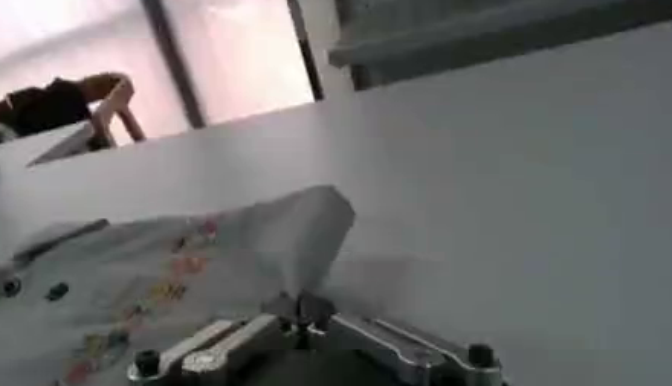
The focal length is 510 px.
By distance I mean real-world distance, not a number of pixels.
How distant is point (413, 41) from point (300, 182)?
705 mm

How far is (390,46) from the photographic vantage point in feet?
3.39

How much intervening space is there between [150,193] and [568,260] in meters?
0.37

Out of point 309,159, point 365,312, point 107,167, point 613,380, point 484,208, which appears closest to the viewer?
point 613,380

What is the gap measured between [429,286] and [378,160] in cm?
16.3

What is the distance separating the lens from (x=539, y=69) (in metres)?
0.47

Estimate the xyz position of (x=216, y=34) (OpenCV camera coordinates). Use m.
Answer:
(-0.421, -0.552, 1.735)

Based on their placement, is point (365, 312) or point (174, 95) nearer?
point (365, 312)

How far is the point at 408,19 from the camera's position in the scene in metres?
1.14

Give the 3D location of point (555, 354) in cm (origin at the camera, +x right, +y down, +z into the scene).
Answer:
(8.2, 6.1, 19.9)

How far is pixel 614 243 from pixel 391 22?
1000 mm

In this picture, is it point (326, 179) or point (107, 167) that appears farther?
point (107, 167)

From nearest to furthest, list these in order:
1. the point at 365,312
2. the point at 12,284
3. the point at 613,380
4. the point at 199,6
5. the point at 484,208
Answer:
the point at 613,380, the point at 365,312, the point at 484,208, the point at 12,284, the point at 199,6

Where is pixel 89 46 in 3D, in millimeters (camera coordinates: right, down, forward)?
(-950, -564, 1862)

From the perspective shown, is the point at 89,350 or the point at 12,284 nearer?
the point at 89,350

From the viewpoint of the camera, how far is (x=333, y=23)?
4.624ft

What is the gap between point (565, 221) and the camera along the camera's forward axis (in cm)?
26.9

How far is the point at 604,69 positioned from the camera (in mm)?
437

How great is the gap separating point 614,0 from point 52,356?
1.04 m

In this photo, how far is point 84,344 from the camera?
0.886 ft

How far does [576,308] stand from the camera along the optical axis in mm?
216

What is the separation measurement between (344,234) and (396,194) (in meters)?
0.07

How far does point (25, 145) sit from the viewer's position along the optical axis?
84.7 cm
